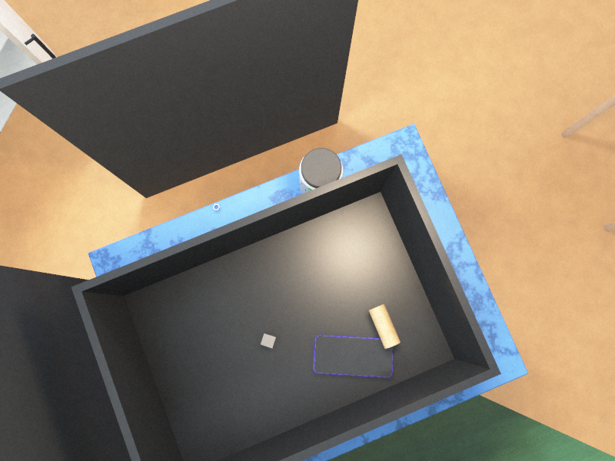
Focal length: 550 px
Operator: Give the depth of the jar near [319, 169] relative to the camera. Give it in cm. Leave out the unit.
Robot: 102.9
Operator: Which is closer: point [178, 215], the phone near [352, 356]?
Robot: phone near [352, 356]
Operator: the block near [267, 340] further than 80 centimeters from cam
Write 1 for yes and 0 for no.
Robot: 1
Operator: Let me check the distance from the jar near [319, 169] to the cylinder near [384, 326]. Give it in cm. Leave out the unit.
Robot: 33.2
